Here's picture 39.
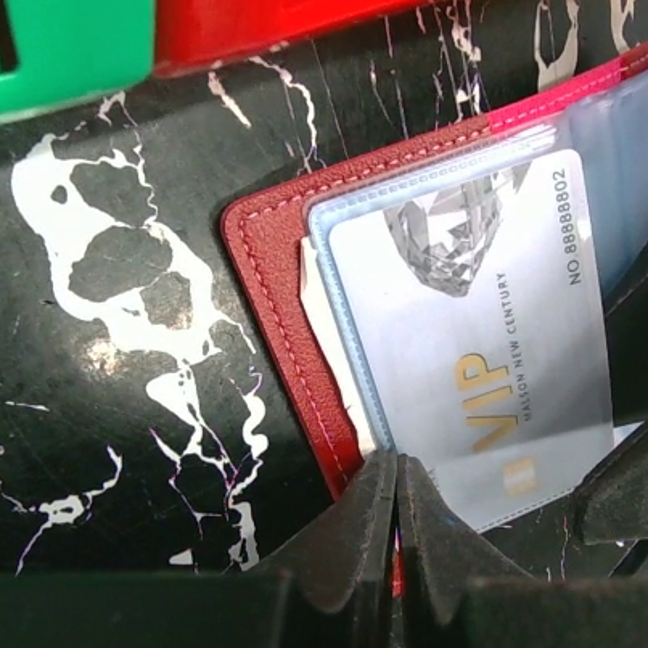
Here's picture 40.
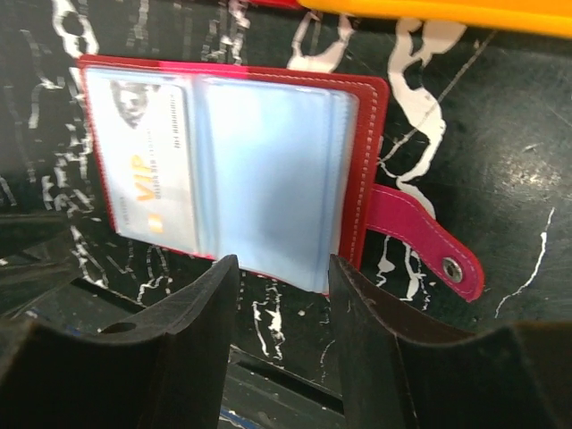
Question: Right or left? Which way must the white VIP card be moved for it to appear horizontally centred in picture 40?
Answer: right

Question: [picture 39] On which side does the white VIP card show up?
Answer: right

